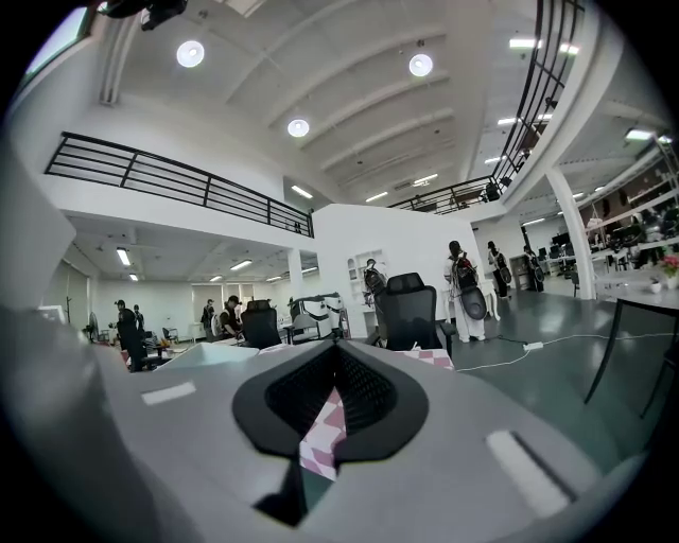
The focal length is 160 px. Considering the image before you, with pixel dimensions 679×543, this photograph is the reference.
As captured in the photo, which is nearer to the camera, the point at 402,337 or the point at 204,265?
the point at 402,337

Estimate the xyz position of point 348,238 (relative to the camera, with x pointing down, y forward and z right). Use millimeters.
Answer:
(-771, 4273, 308)

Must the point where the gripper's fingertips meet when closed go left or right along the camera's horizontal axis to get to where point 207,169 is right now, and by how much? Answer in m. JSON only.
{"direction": "left", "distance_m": 2.875}

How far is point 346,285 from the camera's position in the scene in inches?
162.20

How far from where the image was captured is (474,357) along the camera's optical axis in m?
1.478

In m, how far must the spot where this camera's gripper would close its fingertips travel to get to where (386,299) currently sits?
1.496

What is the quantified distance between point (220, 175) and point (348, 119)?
4.440m

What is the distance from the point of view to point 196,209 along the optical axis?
2.206 meters

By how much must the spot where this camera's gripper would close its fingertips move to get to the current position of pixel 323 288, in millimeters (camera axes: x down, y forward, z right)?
(588, 4423, -393)

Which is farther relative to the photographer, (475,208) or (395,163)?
(395,163)

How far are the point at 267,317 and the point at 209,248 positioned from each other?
2798 mm

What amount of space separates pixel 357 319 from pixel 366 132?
6296 mm

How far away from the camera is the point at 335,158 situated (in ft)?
19.407

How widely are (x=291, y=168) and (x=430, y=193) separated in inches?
193.64

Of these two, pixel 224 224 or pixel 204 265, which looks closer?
pixel 224 224

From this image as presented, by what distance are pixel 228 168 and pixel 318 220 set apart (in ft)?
9.531

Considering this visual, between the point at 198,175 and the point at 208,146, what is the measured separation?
1.052m

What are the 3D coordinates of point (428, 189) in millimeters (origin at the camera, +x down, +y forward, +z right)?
(-3905, 7003, 4592)

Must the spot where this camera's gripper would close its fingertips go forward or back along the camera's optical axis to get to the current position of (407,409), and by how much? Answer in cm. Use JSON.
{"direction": "back", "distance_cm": 6.2}

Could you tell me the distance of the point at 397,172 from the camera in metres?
6.873

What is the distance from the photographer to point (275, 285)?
8.060 meters

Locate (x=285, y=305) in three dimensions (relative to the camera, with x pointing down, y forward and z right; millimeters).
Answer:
(1922, 7493, -2491)

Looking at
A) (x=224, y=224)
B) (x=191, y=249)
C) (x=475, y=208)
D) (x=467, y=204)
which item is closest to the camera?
(x=224, y=224)

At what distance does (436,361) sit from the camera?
55.3 centimetres

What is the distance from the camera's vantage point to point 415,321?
4.297 ft

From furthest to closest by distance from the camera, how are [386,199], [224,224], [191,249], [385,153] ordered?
[386,199] → [385,153] → [191,249] → [224,224]

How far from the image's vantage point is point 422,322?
1.274m
